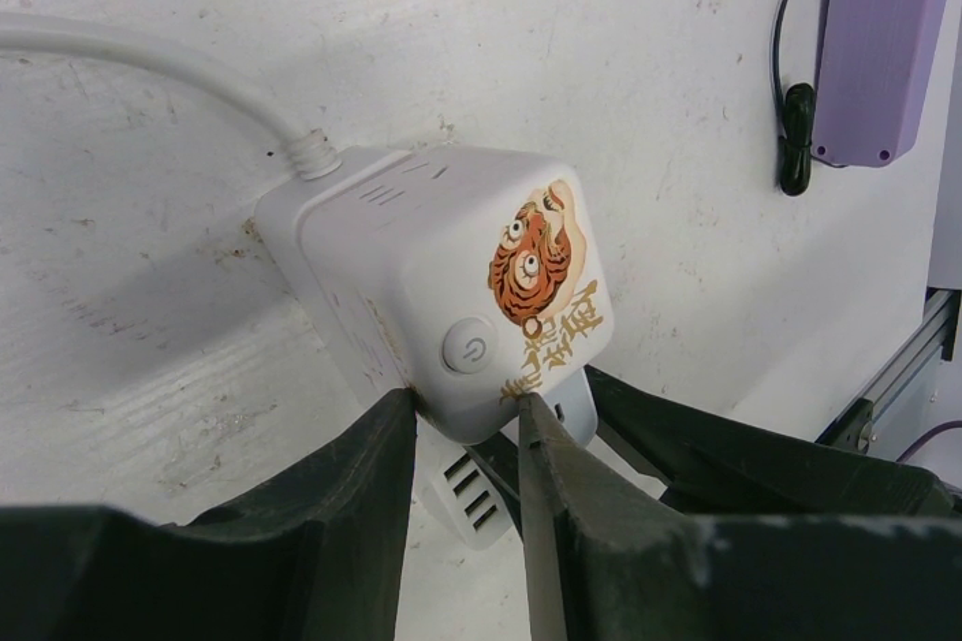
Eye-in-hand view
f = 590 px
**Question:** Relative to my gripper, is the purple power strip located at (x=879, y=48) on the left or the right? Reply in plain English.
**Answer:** Compared with the jaws, the purple power strip located at (x=879, y=48) is off to the right.

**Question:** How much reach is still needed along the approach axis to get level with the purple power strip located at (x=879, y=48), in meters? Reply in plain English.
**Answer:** Counting only the direction the gripper points, the purple power strip located at (x=879, y=48) is ahead of the jaw tips by 0.257m.

